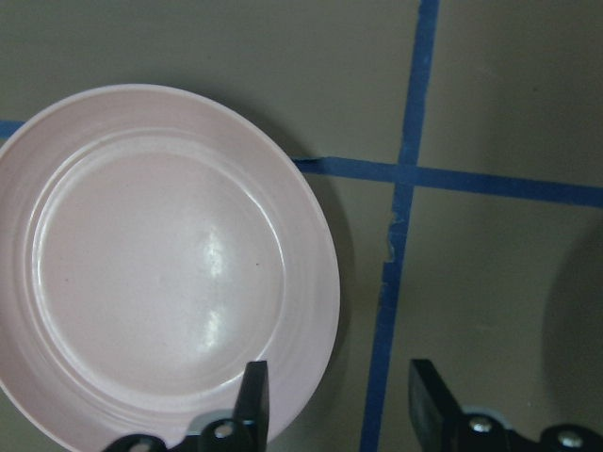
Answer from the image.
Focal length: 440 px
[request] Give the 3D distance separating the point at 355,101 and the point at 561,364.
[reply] 174 mm
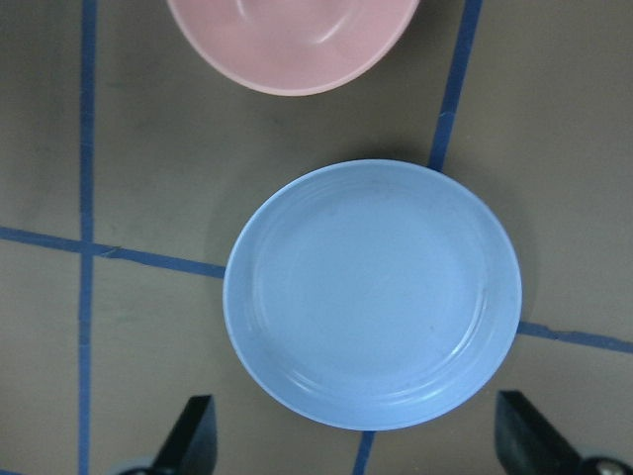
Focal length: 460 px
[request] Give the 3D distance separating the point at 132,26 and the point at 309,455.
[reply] 348 mm
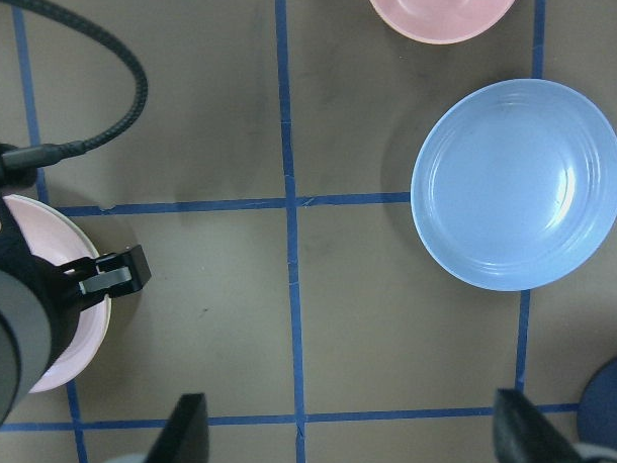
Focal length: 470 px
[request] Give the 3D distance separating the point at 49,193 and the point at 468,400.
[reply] 486 mm
